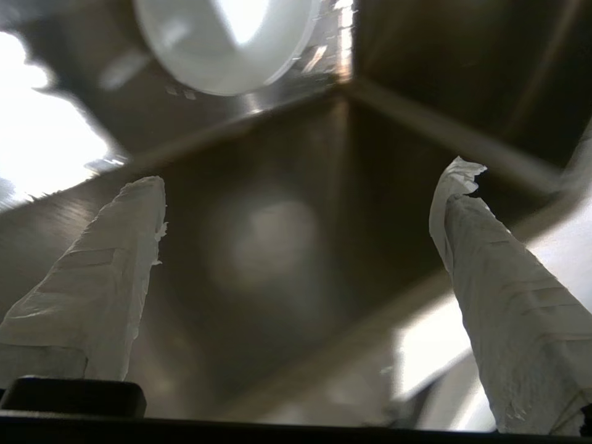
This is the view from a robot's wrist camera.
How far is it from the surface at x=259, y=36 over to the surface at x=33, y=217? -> The distance of the surface at x=259, y=36 from the surface at x=33, y=217 is about 213 mm.
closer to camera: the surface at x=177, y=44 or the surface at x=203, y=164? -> When the surface at x=177, y=44 and the surface at x=203, y=164 are compared by distance to the camera, the closer is the surface at x=177, y=44.
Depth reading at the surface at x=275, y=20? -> The camera is separated from the surface at x=275, y=20 by 300 mm.
